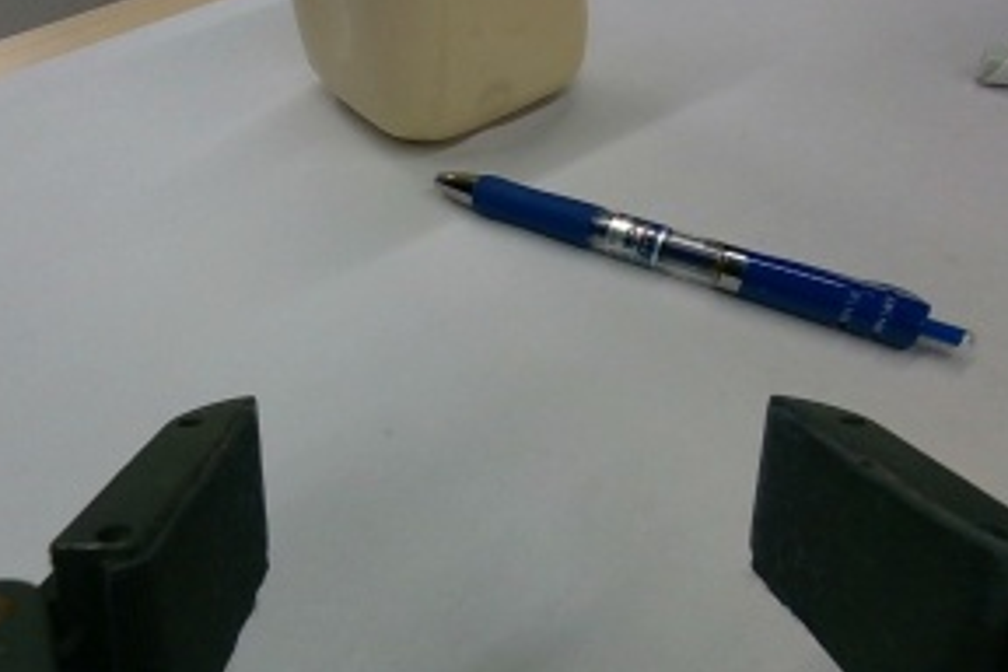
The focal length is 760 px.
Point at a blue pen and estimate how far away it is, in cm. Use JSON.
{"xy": [687, 253], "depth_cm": 20.4}
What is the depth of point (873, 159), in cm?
24.0
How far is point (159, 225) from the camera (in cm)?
24.5
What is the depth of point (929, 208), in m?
0.222
